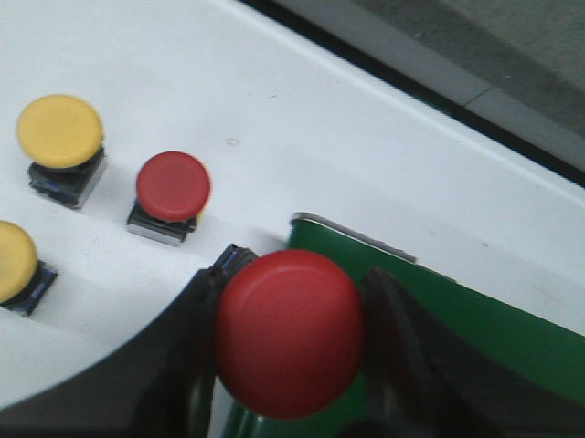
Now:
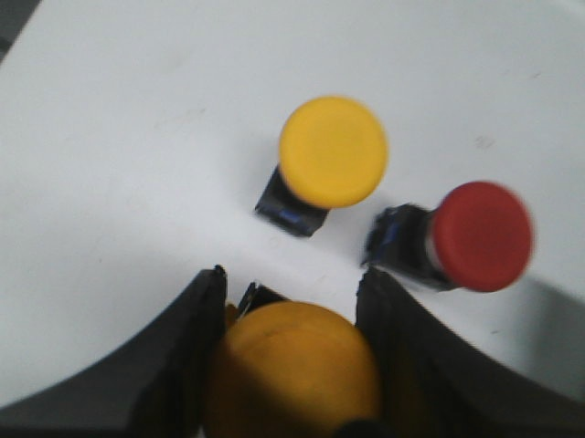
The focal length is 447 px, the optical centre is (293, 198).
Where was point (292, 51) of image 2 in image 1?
[76, 71]
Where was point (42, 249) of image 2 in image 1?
out of view
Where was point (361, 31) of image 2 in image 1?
[135, 59]
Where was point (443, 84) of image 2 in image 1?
[201, 99]
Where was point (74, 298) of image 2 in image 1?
out of view
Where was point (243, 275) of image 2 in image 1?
hidden
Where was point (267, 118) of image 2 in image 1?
hidden
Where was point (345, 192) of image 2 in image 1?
[67, 155]
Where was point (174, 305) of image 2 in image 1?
on the gripper
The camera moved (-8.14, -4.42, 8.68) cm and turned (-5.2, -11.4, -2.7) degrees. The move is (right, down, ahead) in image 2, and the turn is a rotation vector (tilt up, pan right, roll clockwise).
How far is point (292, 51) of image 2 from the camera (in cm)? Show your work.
In image 1: (76, 71)
Lens distortion: small
Corrected for the turn = (76, 71) rotated by (5.2, 11.4, 2.7) degrees = (179, 29)
Parallax in x = 179 - 292 = -113 px
Pixels from centre = 179 - 293 = -114 px
Depth = (focal length × move right - pixels from centre × move ahead) / parallax = (447 × (-8.14) - (-114) × 8.68) / (-113) = (-3638.58 - (-989.52)) / (-113) = -2649.06 / (-113) = 23.4 cm
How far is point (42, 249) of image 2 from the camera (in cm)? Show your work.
In image 1: out of view, so can't triangulate
Estimated depth ≈ 19.8 cm
